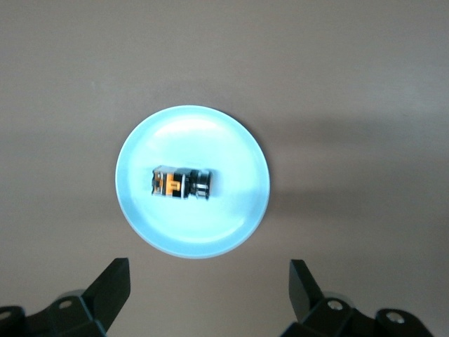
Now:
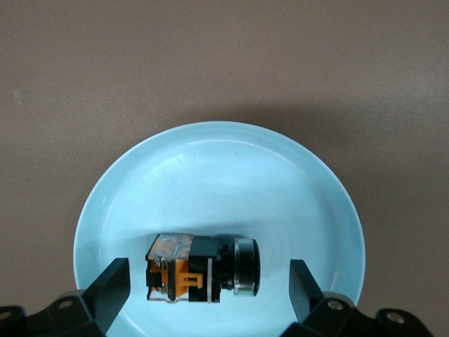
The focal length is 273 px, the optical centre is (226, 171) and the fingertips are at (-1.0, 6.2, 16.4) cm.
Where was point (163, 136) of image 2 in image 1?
[167, 111]
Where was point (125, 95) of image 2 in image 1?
[149, 88]
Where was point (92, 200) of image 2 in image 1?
[127, 142]
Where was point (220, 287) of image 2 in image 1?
[189, 192]
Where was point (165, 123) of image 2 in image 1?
[169, 104]
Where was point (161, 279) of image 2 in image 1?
[159, 184]
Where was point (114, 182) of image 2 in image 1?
[139, 134]
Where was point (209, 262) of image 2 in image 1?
[183, 176]
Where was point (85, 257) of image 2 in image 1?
[121, 174]
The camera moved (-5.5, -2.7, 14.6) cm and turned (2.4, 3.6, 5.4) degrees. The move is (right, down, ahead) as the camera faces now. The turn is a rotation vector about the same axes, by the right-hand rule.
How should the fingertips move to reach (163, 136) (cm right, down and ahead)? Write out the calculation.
In image 1: (167, 111)
Lens distortion: small
With the camera's turn undone = (167, 111) rotated by (-2.4, -3.6, -5.4) degrees = (144, 129)
Parallax in x = 144 - 163 = -19 px
Pixels from centre = 144 - 226 = -82 px
Depth = (focal length · move right - pixels from centre · move ahead) / parallax = (273 · (-5.5) - (-82) · 14.6) / (-19) = (-1501.5 - (-1197.2)) / (-19) = -304.3 / (-19) = 16.0 cm
Right of the camera = (x - centre x) · depth / focal length = (163 - 226) · 16.0 / 273 = -3.7 cm
Down from the camera = (y - centre y) · depth / focal length = (136 - 171) · 16.0 / 273 = -2.1 cm
From the fingertips = (right, down, depth) - fingertips = (-3.7, -2.1, 16.0) - (-1.0, 6.2, 16.4) = (-2.7, -8.3, -0.4) cm
If I closed now, would that point be between the fingertips? no
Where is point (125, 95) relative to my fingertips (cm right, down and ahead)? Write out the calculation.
In image 1: (149, 88)
Lens distortion: small
With the camera's turn undone = (149, 88) rotated by (-2.4, -3.6, -5.4) degrees = (124, 107)
Parallax in y = 107 - 95 = 12 px
Pixels from centre = 107 - 171 = -64 px
Depth = (focal length · move down - pixels from centre · move ahead) / parallax = (273 · (-2.7) - (-64) · 14.6) / 12 = (-737.1 - (-934.4)) / 12 = 197.3 / 12 = 16.4 cm
Right of the camera = (x - centre x) · depth / focal length = (125 - 226) · 16.4 / 273 = -6.1 cm
Down from the camera = (y - centre y) · depth / focal length = (95 - 171) · 16.4 / 273 = -4.6 cm
From the fingertips = (right, down, depth) - fingertips = (-6.1, -4.6, 16.4) - (-1.0, 6.2, 16.4) = (-5.1, -10.8, 0.0) cm
If I closed now, would that point be between the fingertips? no
